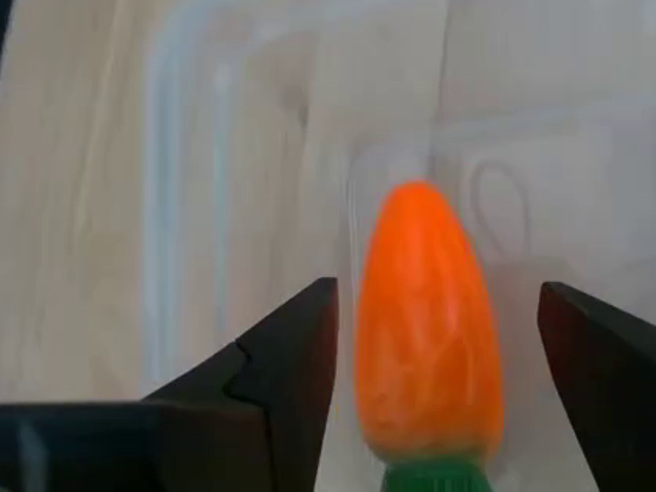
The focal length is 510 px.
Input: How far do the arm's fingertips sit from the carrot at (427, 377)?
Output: About 1.8 cm.
